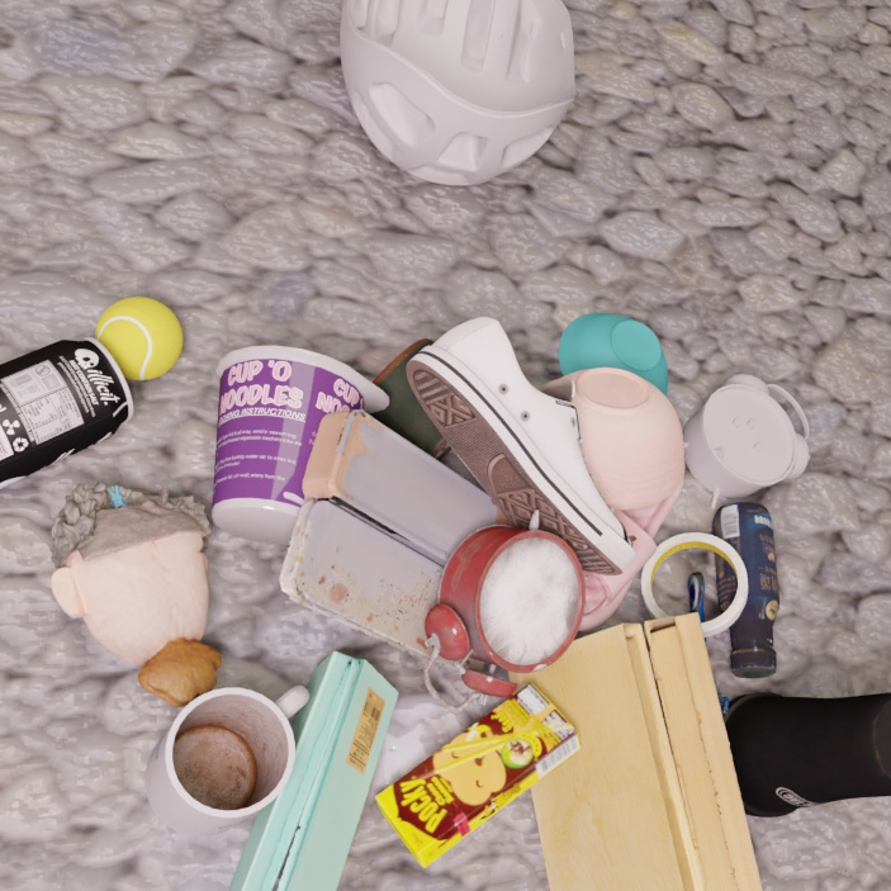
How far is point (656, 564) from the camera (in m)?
1.026
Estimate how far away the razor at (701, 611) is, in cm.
103.6
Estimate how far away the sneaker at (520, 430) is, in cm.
93.4
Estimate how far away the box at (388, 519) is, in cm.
89.8
